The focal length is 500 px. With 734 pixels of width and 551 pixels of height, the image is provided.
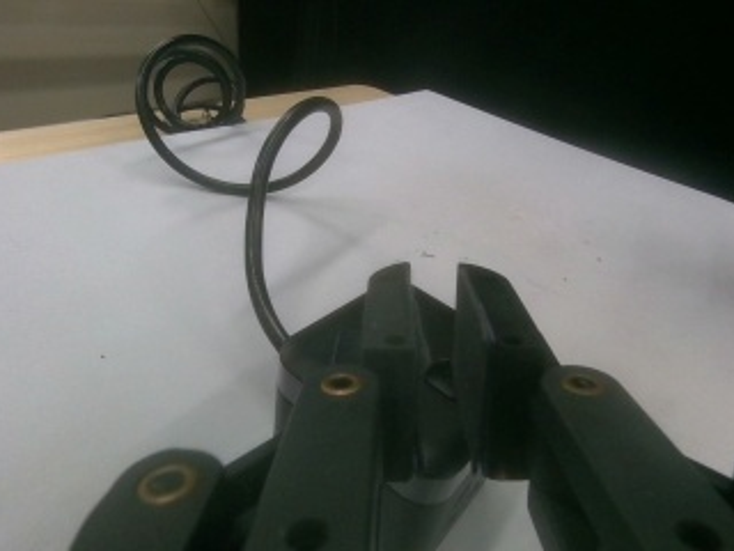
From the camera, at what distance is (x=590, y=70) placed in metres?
0.717

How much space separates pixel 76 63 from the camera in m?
1.336

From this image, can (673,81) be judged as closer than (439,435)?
No

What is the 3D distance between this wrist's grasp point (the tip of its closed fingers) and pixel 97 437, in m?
0.131

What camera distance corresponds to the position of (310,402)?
0.068m

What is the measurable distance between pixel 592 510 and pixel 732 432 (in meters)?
0.224

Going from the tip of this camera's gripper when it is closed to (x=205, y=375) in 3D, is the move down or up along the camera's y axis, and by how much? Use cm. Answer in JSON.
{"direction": "down", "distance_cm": 3.2}

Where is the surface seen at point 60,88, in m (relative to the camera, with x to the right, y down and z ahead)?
(-0.810, -0.495, 1.340)

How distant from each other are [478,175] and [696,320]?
199mm

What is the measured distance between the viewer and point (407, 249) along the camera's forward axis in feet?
0.999

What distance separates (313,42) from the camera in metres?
1.398

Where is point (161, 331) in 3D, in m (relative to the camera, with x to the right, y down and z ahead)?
(-0.088, 0.024, 0.217)

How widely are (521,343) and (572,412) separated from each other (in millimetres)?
14

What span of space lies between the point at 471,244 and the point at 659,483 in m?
0.275

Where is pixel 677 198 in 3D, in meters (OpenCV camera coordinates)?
(0.291, -0.072, 0.453)

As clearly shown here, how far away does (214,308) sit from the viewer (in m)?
0.235

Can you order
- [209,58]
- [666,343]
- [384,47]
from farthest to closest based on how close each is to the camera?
[384,47] → [209,58] → [666,343]

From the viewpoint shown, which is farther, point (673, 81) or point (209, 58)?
point (673, 81)

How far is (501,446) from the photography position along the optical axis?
0.079m

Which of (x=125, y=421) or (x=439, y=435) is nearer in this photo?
(x=439, y=435)

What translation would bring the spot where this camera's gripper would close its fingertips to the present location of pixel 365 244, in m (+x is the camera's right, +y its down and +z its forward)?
(-0.014, -0.026, 0.187)

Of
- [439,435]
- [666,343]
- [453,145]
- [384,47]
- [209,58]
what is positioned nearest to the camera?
[439,435]

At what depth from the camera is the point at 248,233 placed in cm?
20.9

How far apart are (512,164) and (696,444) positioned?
11.94 inches

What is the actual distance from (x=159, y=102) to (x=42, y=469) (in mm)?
343

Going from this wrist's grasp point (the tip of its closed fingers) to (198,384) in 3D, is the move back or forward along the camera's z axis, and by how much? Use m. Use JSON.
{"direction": "forward", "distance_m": 0.084}

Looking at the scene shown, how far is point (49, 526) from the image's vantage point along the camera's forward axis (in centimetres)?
14.7
